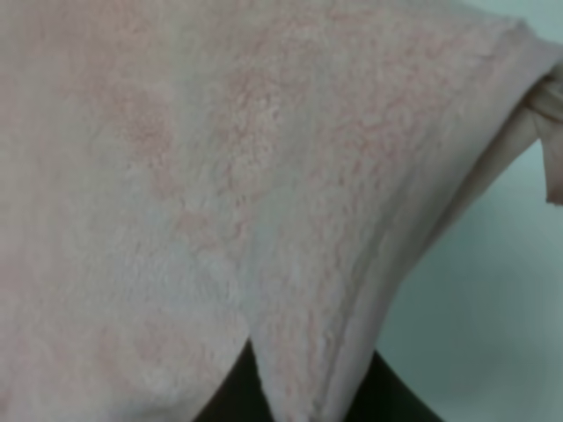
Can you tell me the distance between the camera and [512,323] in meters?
0.33

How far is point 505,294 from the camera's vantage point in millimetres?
329

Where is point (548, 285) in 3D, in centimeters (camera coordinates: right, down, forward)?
(16.4, 4.6, 33.6)

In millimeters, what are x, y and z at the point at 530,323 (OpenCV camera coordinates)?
(153, 69, 336)

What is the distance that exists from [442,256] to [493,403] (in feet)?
0.34

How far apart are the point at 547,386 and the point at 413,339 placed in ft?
0.34

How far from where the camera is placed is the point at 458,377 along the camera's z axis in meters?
0.33

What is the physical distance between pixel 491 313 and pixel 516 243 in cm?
4.5

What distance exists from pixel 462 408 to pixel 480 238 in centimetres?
10.6

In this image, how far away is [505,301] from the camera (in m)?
0.33

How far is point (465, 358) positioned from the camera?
32.7cm

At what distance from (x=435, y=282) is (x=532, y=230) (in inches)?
2.77

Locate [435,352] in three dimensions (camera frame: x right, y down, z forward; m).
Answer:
(0.090, 0.084, 0.321)

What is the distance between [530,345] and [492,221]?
86 mm

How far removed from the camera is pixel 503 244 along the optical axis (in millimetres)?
324

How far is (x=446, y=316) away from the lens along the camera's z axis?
12.60 inches

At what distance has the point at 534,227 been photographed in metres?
0.33

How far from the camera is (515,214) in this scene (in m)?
0.32
